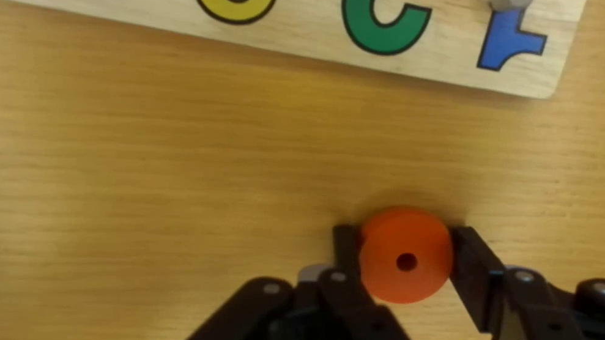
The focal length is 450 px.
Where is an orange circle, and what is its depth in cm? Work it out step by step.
Pixel: (405, 246)
Edges: (405, 206), (405, 303)
Apparent size = 303 - 206 = 97 px
Actual size: about 3.6 cm
Distance from the camera = focal length * actual size / apparent size = 450 * 3.6 / 97 = 16.7 cm
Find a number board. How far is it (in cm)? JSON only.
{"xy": [309, 17], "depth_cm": 13.3}
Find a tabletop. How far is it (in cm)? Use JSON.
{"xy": [175, 154], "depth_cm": 15.6}
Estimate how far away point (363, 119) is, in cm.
15.5
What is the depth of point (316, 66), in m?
0.149
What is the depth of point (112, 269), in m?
0.168
